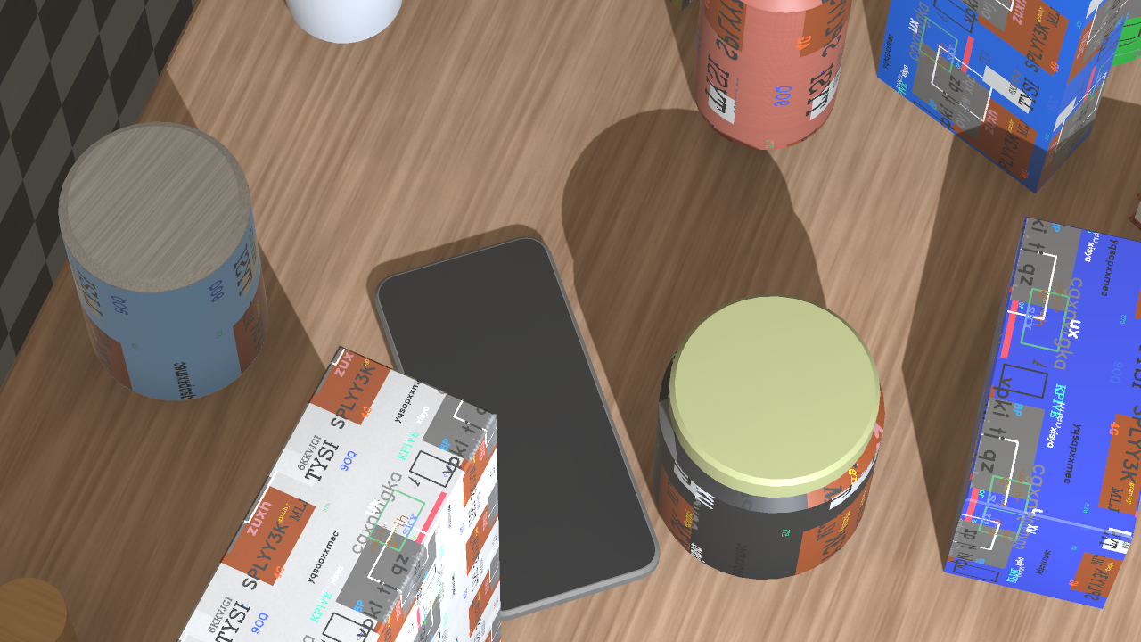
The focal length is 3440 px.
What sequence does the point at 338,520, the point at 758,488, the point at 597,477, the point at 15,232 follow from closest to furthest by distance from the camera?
the point at 338,520, the point at 758,488, the point at 597,477, the point at 15,232

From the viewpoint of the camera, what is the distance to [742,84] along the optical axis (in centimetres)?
140.9

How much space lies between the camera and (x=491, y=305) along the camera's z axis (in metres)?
1.42

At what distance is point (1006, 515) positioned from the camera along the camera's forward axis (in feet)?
4.31

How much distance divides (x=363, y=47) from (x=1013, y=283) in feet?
1.02

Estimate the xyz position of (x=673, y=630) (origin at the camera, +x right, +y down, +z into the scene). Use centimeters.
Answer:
(4.1, 12.3, 136.8)

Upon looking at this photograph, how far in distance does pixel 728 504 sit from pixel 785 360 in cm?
5.9

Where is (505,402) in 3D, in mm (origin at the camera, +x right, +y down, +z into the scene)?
(-26, 33, 1401)

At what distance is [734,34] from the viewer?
1379mm

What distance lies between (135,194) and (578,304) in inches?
8.05

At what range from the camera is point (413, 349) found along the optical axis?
1.41 m

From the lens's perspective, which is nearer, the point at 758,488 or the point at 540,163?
the point at 758,488

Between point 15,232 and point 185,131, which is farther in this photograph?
point 15,232

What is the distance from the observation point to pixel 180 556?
1379mm

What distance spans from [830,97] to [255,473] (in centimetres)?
28.8

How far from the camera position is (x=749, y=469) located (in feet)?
4.24

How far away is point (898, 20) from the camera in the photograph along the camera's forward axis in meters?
1.43
